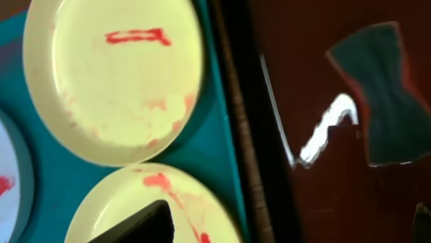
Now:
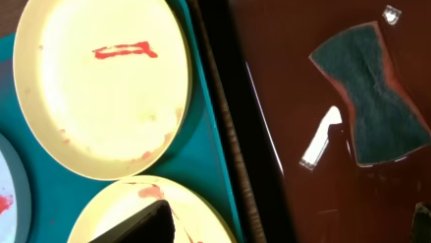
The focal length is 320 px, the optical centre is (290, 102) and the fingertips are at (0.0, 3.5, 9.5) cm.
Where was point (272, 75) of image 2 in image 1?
[287, 69]
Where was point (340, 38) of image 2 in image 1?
[359, 37]
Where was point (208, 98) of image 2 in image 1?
[220, 90]
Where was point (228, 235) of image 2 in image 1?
[233, 227]
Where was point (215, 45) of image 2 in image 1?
[232, 36]
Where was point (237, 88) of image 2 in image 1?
[251, 80]
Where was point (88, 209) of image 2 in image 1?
[92, 195]
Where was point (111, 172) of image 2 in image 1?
[117, 158]
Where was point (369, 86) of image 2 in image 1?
[386, 87]
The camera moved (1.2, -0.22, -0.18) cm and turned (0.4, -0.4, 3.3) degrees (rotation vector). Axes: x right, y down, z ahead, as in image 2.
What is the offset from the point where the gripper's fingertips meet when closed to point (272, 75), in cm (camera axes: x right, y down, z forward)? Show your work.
In image 1: (287, 69)
Lens distortion: small
Without the rotation = (287, 69) rotated by (-0.4, 0.4, -3.3) degrees = (287, 71)
Parallax in x = 287 - 272 = 15 px
Pixels from centre = 287 - 290 = -3 px
Depth = (focal length * move right - pixels from centre * move ahead) / parallax = (320 * 1.2 - (-3) * (-0.18)) / 15 = (384 - 0.54) / 15 = 383.46 / 15 = 25.6 cm
Right of the camera = (x - centre x) * depth / focal length = (272 - 290) * 25.6 / 320 = -1.4 cm
Down from the camera = (y - centre y) * depth / focal length = (75 - 102) * 25.6 / 320 = -2.2 cm
Offset = (right, down, depth) - fingertips = (-1.4, -2.2, 25.6) - (0.0, 3.5, 9.5) = (-1.4, -5.7, 16.1) cm
Between the fingers? no
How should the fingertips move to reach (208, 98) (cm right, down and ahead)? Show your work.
In image 1: (220, 90)
Lens distortion: small
Without the rotation = (220, 90) rotated by (-0.4, 0.4, -3.3) degrees = (222, 96)
Parallax in x = 222 - 208 = 14 px
Pixels from centre = 222 - 290 = -68 px
Depth = (focal length * move right - pixels from centre * move ahead) / parallax = (320 * 1.2 - (-68) * (-0.18)) / 14 = (384 - 12.24) / 14 = 371.76 / 14 = 26.6 cm
Right of the camera = (x - centre x) * depth / focal length = (208 - 290) * 26.6 / 320 = -6.8 cm
Down from the camera = (y - centre y) * depth / focal length = (98 - 102) * 26.6 / 320 = -0.3 cm
Offset = (right, down, depth) - fingertips = (-6.8, -0.3, 26.6) - (0.0, 3.5, 9.5) = (-6.8, -3.8, 17.1) cm
Between the fingers? no
